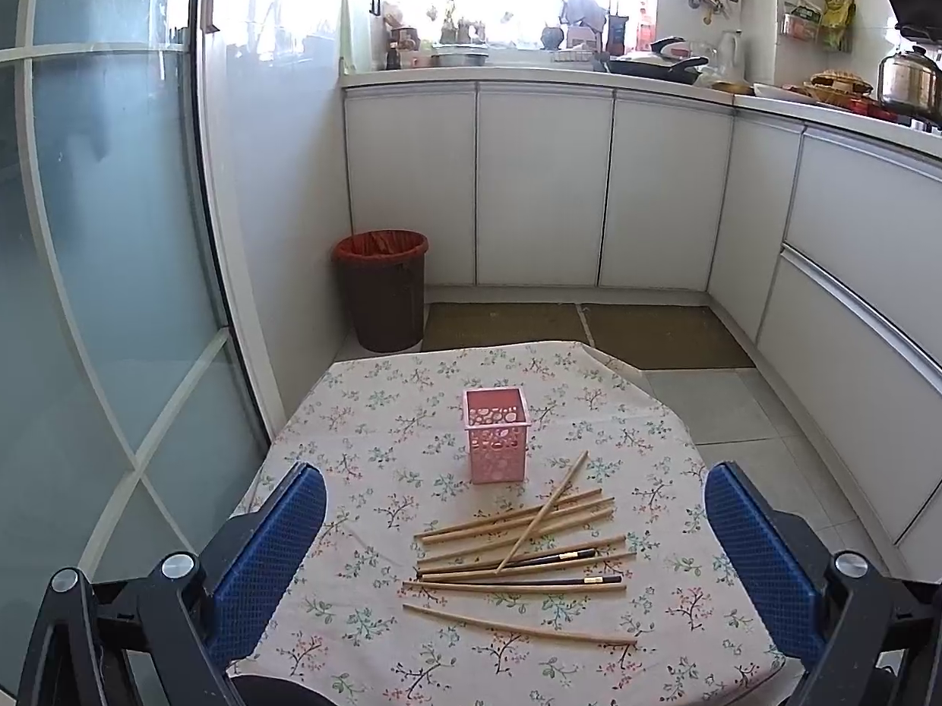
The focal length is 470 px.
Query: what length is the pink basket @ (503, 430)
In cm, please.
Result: 12.0 cm
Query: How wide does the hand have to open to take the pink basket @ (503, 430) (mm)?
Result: 69 mm
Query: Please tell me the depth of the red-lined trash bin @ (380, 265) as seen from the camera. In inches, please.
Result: 45.9 in
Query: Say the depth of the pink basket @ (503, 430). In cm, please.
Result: 53.6 cm
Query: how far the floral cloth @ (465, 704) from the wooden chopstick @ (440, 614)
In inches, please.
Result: 4.1 in
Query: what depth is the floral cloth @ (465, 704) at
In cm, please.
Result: 32.9 cm
